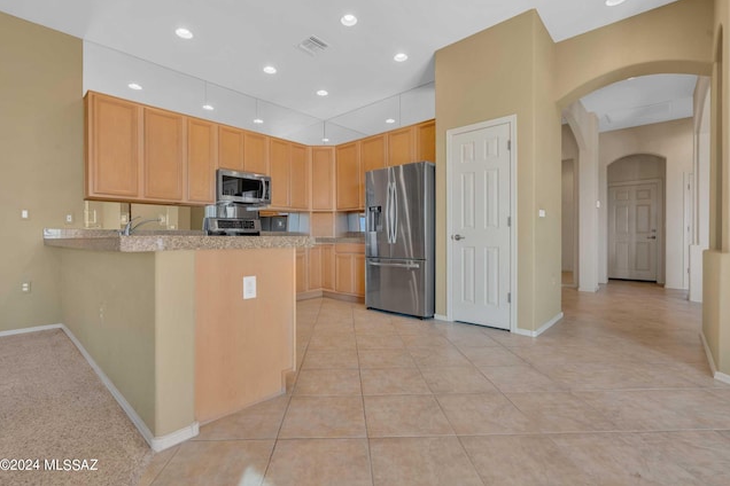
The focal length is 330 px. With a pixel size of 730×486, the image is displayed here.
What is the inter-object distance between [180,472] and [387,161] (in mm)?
4153

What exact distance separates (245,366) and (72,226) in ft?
10.7

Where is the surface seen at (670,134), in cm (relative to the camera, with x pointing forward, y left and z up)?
(617, -571, 203)

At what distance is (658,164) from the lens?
684 cm

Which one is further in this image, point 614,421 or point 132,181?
point 132,181

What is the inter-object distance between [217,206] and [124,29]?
2.02m

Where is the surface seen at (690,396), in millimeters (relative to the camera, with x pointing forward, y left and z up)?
(1945, -1912, -900)

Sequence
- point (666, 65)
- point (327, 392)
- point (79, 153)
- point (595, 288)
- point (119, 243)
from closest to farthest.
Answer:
point (119, 243), point (327, 392), point (666, 65), point (79, 153), point (595, 288)

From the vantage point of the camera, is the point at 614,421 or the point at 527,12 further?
the point at 527,12

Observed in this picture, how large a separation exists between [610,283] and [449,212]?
5.20 meters

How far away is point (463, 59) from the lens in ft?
11.8

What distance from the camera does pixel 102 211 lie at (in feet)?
12.4

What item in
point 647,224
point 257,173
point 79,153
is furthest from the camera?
point 647,224

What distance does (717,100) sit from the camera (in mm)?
2541

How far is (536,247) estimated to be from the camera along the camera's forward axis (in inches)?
126

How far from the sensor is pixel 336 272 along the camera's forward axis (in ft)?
17.1

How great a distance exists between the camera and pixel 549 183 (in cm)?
355

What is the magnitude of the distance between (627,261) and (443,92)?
20.4 feet

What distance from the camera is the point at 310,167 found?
5.47 meters

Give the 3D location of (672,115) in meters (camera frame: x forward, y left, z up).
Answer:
(5.87, -5.45, 2.27)

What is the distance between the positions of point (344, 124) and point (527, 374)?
4876 millimetres

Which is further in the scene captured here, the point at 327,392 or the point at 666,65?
the point at 666,65

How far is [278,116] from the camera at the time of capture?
5332 millimetres
